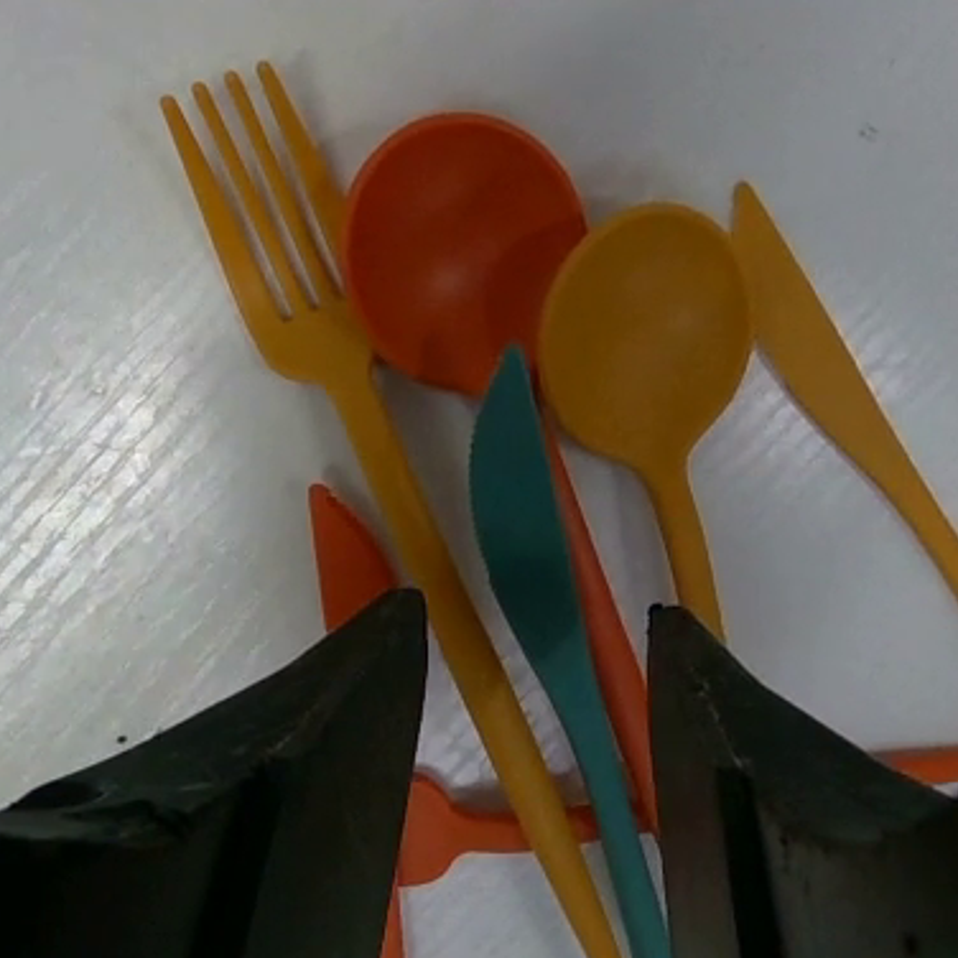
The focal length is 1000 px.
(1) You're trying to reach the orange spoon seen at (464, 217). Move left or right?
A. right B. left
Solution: B.
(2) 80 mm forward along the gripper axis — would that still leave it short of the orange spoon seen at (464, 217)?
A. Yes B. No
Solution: B.
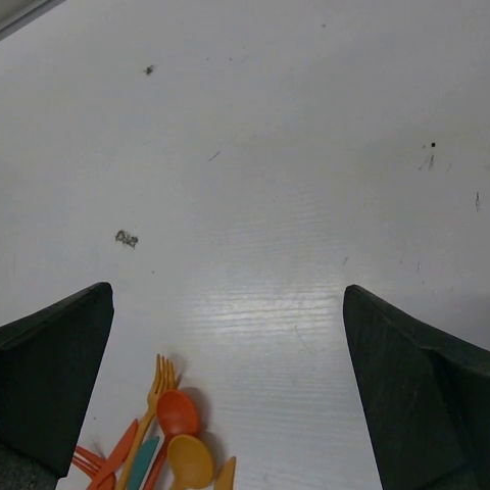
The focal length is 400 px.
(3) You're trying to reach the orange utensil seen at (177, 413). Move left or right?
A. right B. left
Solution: B.
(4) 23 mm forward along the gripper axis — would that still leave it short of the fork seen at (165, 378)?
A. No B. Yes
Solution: B.
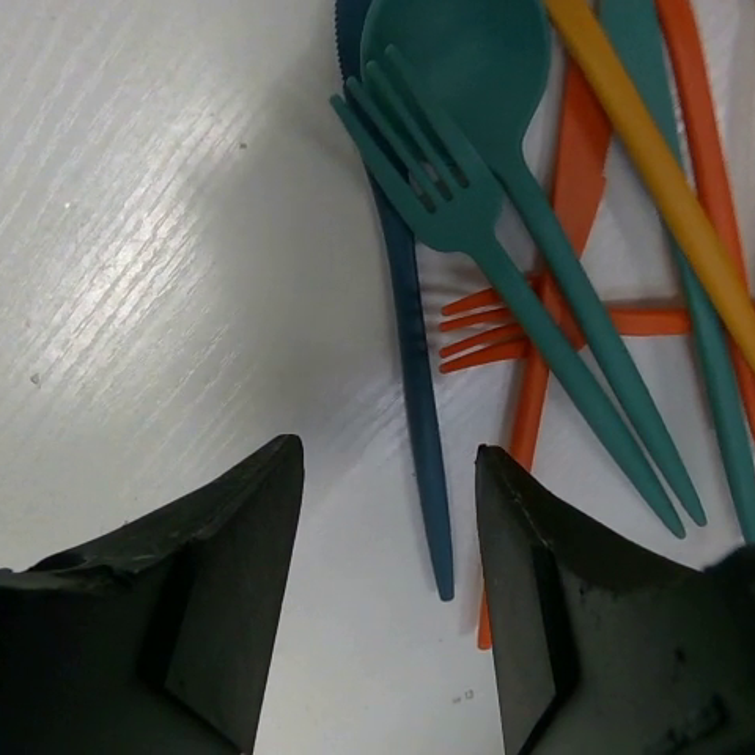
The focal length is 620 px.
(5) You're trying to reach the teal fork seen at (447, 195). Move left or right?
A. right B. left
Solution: A.
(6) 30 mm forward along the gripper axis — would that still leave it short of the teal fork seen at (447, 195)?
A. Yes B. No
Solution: A.
